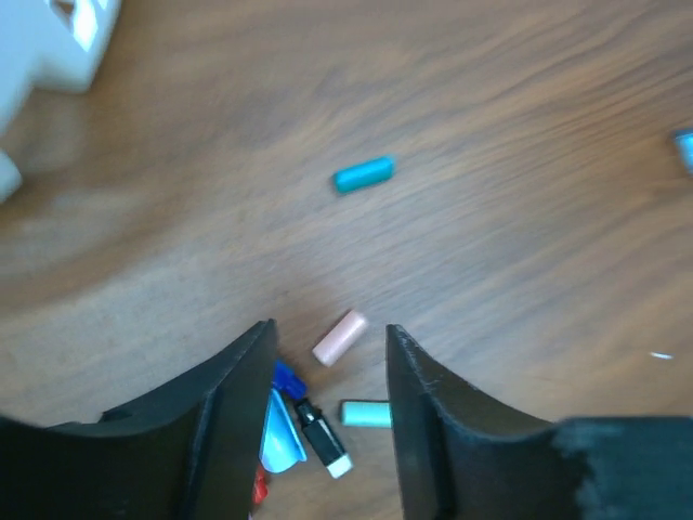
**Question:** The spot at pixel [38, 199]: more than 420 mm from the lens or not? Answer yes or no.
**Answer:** no

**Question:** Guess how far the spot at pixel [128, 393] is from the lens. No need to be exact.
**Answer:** roughly 208 mm

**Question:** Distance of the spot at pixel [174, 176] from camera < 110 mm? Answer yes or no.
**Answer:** no

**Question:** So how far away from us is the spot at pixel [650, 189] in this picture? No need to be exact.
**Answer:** roughly 251 mm

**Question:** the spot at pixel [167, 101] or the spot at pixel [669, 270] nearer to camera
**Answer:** the spot at pixel [167, 101]

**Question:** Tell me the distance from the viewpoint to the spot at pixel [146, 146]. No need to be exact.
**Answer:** roughly 214 mm

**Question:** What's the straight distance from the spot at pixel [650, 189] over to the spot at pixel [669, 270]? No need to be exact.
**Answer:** roughly 50 mm

